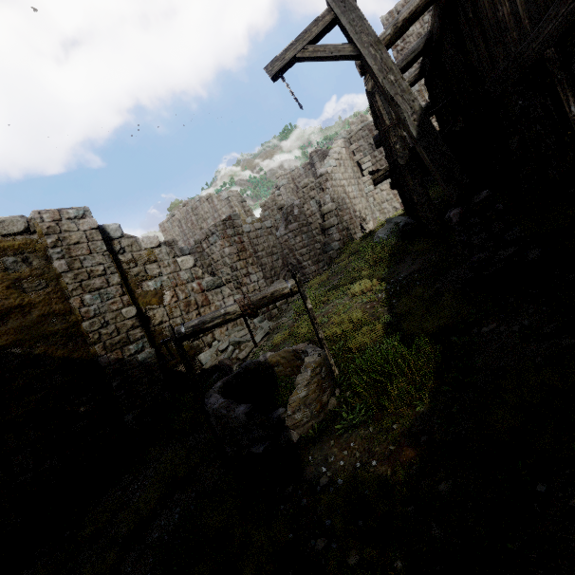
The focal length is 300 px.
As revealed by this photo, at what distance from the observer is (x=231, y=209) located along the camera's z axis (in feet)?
83.9

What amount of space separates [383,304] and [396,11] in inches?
838

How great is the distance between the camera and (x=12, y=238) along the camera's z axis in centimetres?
743

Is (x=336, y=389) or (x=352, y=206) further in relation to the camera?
(x=352, y=206)

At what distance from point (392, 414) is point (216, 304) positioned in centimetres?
865

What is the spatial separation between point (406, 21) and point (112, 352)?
11.2 m

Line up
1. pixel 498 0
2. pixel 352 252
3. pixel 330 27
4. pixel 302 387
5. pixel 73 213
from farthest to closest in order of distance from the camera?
pixel 352 252 > pixel 73 213 > pixel 498 0 > pixel 330 27 > pixel 302 387

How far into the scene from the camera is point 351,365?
484 centimetres

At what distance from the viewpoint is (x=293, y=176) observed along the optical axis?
3188cm

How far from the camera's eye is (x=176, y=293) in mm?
10072

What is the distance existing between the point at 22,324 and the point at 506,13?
11634 mm

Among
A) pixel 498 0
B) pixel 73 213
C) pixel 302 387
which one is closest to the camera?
pixel 302 387

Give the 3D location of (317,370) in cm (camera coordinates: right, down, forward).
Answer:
(42, 115, 420)

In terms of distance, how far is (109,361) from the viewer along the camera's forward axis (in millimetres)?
7923

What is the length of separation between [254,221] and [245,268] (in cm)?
1310

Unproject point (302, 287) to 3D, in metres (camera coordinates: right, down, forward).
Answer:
(0.24, 0.01, 4.78)

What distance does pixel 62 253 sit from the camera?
25.5 ft

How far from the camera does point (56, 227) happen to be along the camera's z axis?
784cm

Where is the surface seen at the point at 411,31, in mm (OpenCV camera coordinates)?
(7446, -15303, 18165)

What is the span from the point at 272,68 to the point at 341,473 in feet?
18.3

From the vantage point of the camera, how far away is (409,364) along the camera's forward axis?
3652 mm

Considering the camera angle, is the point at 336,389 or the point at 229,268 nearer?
the point at 336,389

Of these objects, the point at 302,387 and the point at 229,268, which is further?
the point at 229,268
